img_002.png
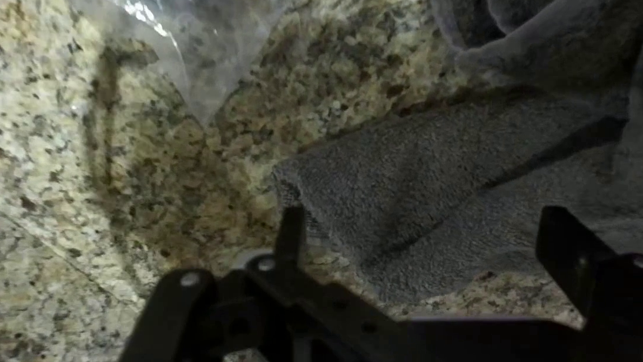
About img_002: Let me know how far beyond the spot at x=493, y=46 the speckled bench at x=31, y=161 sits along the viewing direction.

Roughly 7.5 centimeters.

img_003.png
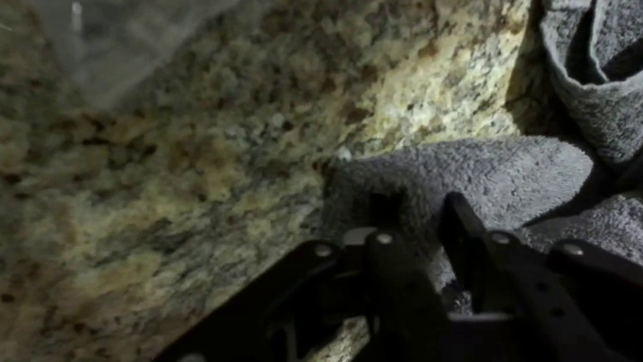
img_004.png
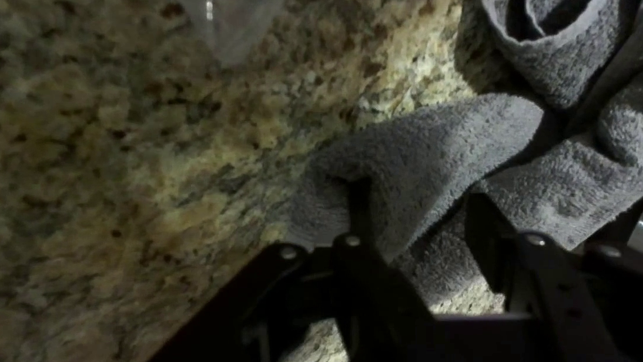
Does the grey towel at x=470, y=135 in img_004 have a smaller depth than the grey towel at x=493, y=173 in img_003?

No.

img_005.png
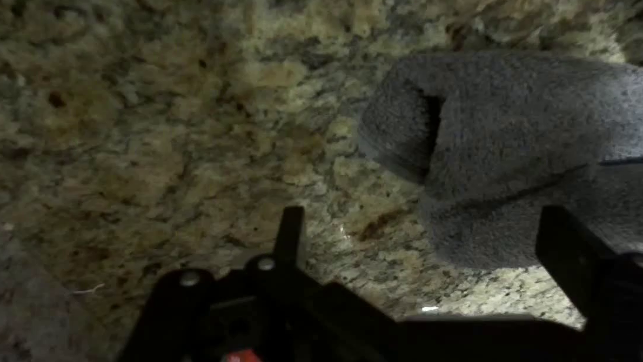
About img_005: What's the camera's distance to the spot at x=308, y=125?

Roughly 19.4 centimeters.

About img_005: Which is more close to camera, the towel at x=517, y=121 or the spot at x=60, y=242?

The towel at x=517, y=121.

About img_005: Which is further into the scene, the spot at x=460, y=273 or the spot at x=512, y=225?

The spot at x=460, y=273.

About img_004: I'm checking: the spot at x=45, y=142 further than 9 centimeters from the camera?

Yes.

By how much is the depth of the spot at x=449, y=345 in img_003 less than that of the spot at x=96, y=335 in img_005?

17.3 centimeters.

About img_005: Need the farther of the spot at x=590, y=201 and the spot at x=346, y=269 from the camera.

The spot at x=346, y=269.

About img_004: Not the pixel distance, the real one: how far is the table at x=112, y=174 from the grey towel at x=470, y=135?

Roughly 15.0 centimeters.

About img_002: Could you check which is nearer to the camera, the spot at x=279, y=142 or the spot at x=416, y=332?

The spot at x=416, y=332.

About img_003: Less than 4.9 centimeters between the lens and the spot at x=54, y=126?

No.

